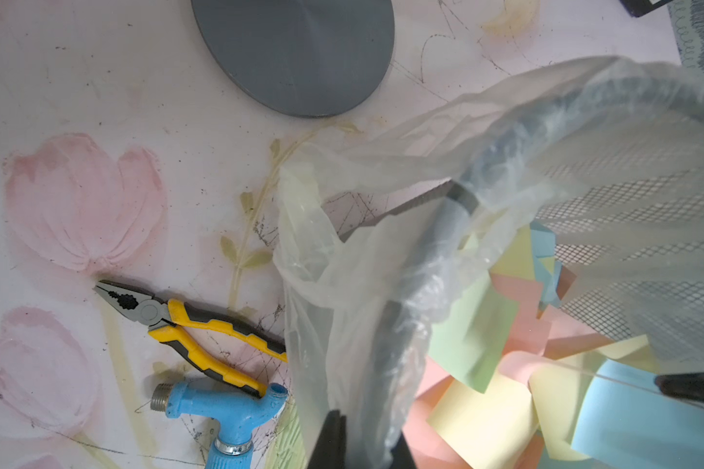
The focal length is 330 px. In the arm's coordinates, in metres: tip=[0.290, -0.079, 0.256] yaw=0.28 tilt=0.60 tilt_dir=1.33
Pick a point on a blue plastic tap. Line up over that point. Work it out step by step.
Blue plastic tap: pixel (224, 424)
Where the gripper would land: (286, 314)
Gap right in the picture ≈ -0.051 m
Gap up in the picture ≈ -0.090 m
Picture right, in the arm's axes = (cos(yaw), sin(yaw)) = (cos(0.28), sin(0.28)) = (0.961, 0.276)
Picture up, in the arm's axes = (-sin(yaw), cos(yaw)) = (-0.276, 0.961)
Move = gap right * picture right + gap up * picture up = -0.051 * (0.961, 0.276) + (-0.090) * (-0.276, 0.961) = (-0.024, -0.101) m
Target = tip + move = (0.290, -0.079) + (-0.024, -0.101) = (0.266, -0.180) m
Distance to move = sqrt((-0.024)^2 + (-0.101)^2) = 0.104 m
Lined up already (within 0.02 m)? 0.104 >= 0.02, so no
